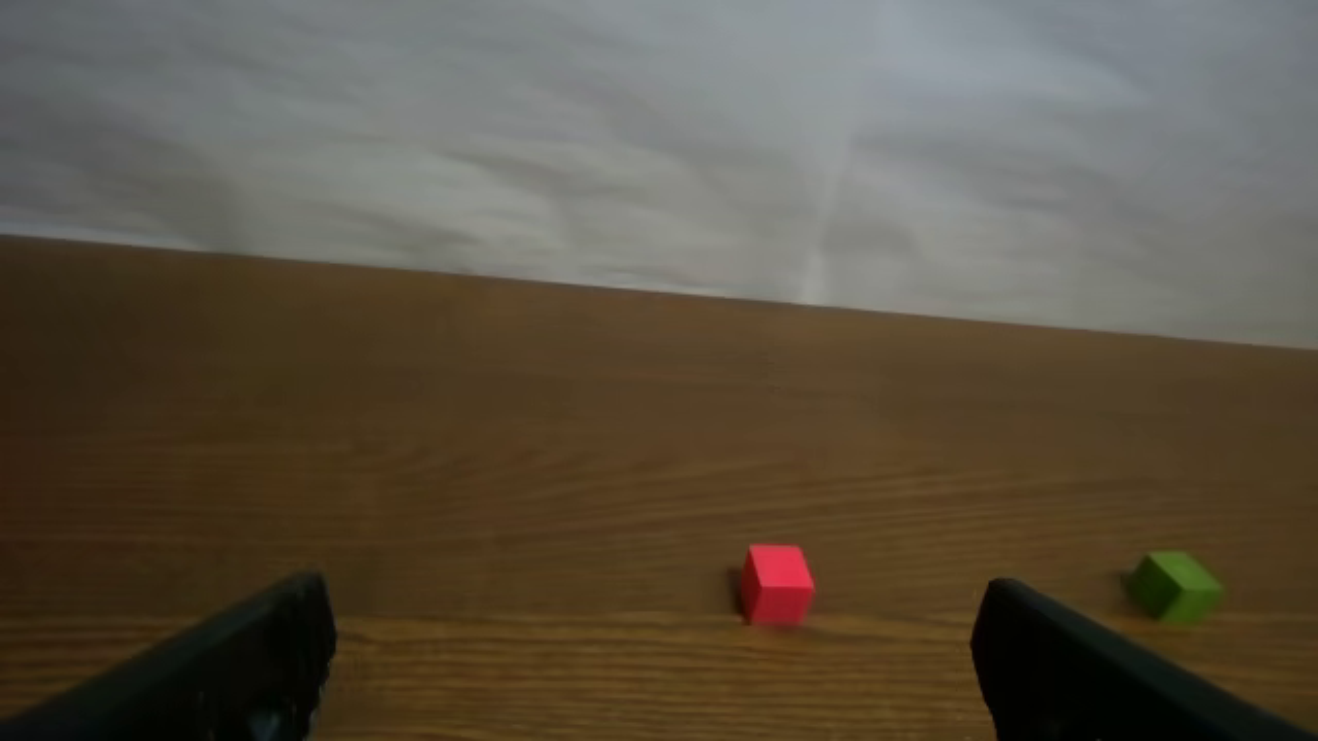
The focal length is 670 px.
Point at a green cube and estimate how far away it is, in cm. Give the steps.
Position in the image: (1174, 587)
Edge pixels: (1147, 612), (1197, 563)
Span in the image = √((1197 − 1147)² + (612 − 563)²) = 70 px
Real span ≈ 3.9 cm
Depth = focal length × real span / span in the image = 670 × 3.9 / 70 = 37.3 cm
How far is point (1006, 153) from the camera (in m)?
0.63
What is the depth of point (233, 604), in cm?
28.8
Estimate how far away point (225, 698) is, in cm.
7.8
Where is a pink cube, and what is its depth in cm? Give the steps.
Position in the image: (777, 583)
Edge pixels: (777, 544), (777, 624)
Span in the image = 624 − 544 = 80 px
Real span ≈ 3.8 cm
Depth = focal length × real span / span in the image = 670 × 3.8 / 80 = 31.8 cm
